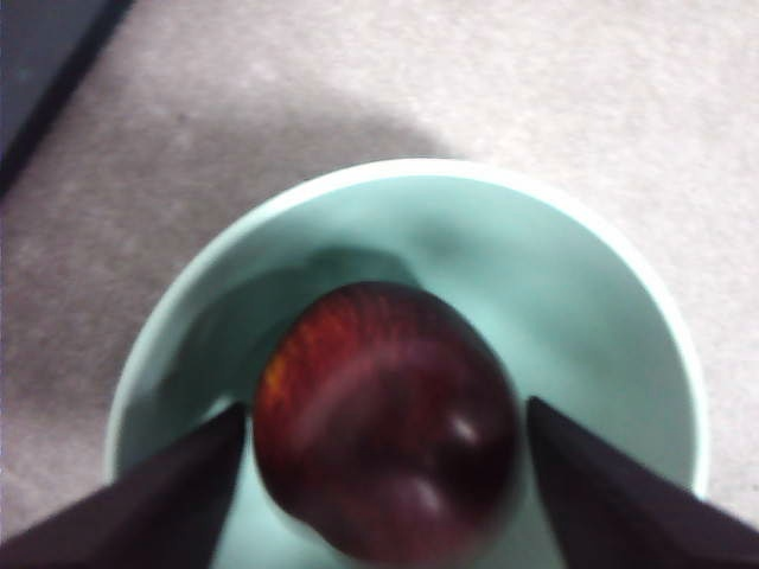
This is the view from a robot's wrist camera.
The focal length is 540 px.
gripper aperture needed for the plum, in cm?
5.3 centimeters.

